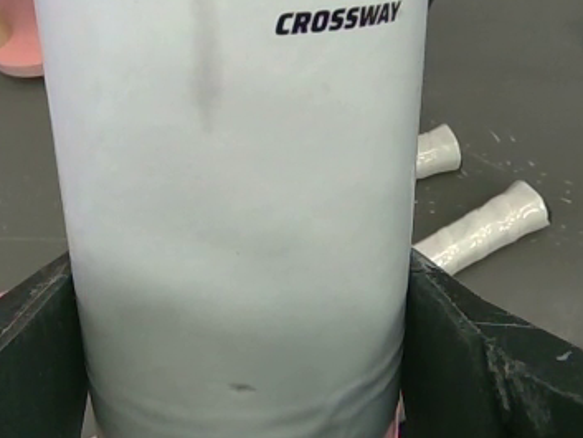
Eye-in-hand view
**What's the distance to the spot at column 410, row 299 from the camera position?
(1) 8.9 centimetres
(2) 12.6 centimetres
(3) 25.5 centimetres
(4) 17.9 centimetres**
(2)

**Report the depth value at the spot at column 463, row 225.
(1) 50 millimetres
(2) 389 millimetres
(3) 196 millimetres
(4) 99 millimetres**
(2)

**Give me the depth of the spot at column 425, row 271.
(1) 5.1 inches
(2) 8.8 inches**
(1)

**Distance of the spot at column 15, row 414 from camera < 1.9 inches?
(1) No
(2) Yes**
(1)

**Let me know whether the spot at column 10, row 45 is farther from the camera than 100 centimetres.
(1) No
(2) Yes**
(1)

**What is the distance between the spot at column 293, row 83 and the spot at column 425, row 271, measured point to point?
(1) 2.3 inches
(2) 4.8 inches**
(1)

